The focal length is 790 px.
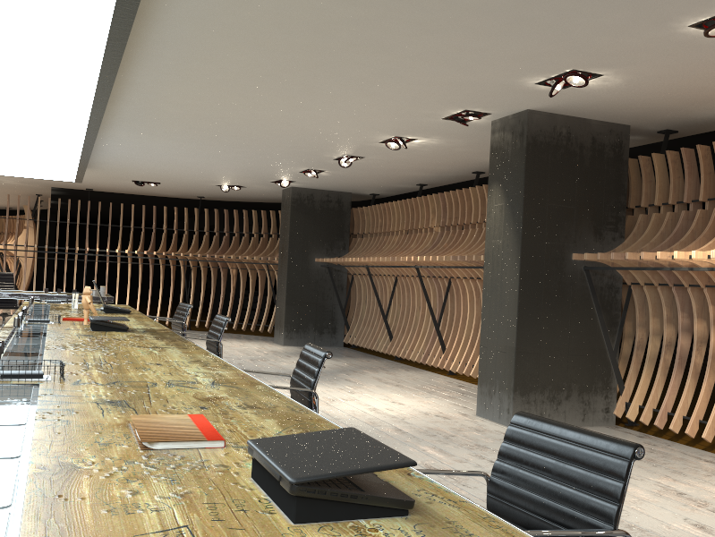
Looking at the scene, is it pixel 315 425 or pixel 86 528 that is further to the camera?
pixel 315 425

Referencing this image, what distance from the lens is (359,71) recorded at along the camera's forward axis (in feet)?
19.6

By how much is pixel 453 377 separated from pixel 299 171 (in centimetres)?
384

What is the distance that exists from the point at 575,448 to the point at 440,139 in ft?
22.4

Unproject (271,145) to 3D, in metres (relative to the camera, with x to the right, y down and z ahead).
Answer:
(-1.03, -1.48, 9.64)

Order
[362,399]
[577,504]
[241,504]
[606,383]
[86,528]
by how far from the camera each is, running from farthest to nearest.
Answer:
[362,399] > [606,383] > [577,504] > [241,504] > [86,528]

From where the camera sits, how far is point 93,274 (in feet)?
104

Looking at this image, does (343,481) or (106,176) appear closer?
(343,481)

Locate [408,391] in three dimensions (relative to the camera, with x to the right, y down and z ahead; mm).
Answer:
(570, 1371, 8814)

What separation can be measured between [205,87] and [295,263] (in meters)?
7.27

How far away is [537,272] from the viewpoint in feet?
22.6

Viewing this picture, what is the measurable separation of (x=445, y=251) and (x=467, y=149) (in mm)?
1903

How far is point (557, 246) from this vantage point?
22.9 feet

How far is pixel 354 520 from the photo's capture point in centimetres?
152

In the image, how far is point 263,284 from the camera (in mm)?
16198

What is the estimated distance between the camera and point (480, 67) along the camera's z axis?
222 inches

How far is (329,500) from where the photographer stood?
150 centimetres

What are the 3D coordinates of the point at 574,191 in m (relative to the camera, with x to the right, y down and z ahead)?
(1.95, -0.69, 7.03)

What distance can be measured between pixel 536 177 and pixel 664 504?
3208 millimetres

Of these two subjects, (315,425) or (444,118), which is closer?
(315,425)

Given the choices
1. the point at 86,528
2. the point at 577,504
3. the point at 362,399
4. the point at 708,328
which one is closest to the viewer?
the point at 86,528

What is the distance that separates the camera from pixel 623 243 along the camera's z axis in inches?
283

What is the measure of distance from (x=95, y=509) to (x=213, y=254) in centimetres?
1459
